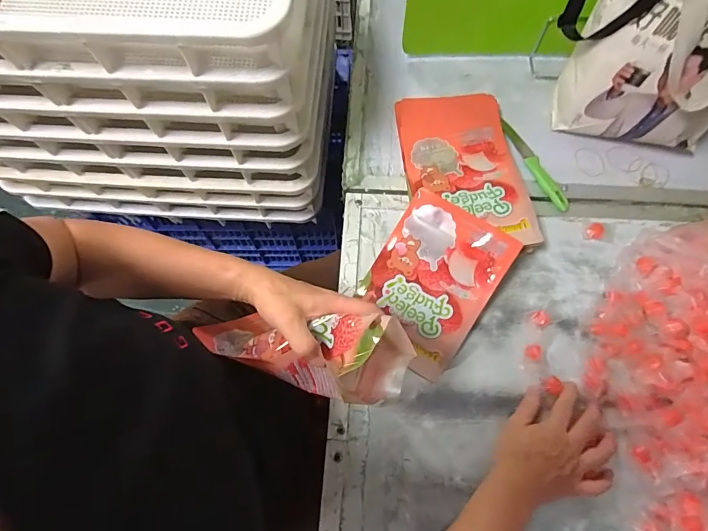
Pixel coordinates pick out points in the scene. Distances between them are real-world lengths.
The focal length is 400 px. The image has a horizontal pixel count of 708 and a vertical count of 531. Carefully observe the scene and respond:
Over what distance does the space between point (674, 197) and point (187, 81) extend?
70.9 centimetres

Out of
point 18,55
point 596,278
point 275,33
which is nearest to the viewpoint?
point 275,33

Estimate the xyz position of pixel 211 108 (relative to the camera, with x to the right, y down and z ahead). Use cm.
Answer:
(-18.5, -20.4, 51.9)

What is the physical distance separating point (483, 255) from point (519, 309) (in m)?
0.094

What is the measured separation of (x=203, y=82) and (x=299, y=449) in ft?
1.637

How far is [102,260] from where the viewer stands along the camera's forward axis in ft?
1.313

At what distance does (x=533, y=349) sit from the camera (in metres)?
0.524

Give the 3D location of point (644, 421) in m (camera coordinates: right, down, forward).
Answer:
(0.355, 0.190, 0.488)

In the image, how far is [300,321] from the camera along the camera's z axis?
0.378m

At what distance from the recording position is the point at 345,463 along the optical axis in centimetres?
49.2

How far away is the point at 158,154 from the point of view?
64.3 cm

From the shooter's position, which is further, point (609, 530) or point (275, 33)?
point (609, 530)

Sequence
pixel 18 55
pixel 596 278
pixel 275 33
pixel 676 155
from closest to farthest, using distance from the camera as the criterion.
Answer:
1. pixel 275 33
2. pixel 18 55
3. pixel 596 278
4. pixel 676 155

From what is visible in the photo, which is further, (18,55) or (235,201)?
(235,201)

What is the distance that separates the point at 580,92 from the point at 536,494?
546 millimetres

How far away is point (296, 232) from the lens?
1035 mm

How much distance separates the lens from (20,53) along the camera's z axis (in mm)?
458

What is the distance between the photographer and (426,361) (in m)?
0.534

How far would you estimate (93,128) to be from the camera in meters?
0.580

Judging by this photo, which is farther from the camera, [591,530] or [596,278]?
[596,278]

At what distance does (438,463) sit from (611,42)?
0.584 metres

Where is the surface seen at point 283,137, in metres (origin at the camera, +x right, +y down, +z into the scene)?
(-0.102, -0.185, 0.580)

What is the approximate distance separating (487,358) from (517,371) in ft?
0.131
